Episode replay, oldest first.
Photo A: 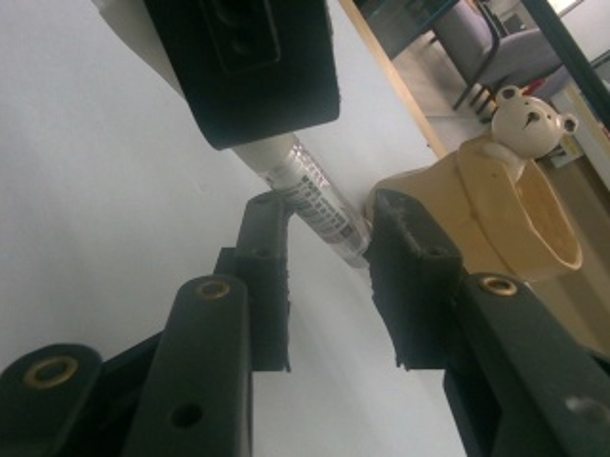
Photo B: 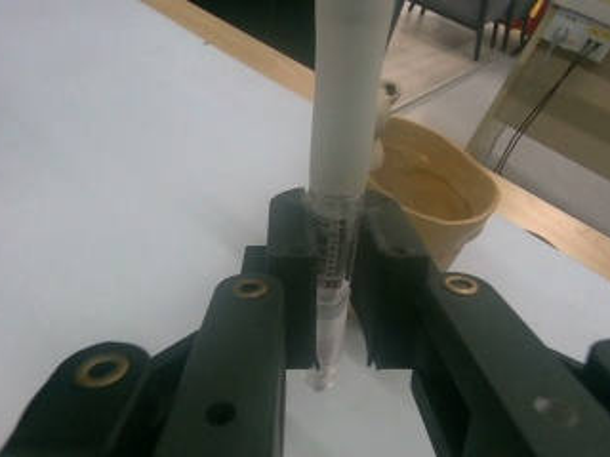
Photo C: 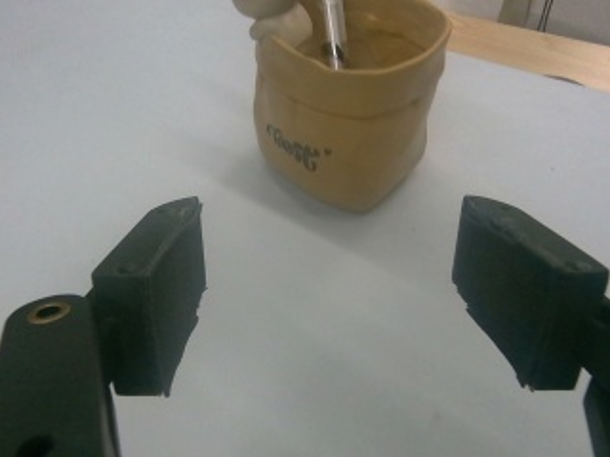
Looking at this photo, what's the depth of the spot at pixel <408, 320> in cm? approx. 16.8 cm
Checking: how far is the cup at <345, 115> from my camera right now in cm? approx. 15.7 cm
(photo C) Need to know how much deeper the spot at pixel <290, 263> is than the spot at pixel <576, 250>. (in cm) approx. 10.9 cm
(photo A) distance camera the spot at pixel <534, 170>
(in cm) approx. 22.3 cm
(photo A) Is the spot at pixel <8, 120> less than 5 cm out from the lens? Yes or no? no
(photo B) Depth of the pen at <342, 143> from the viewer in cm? approx. 7.7 cm
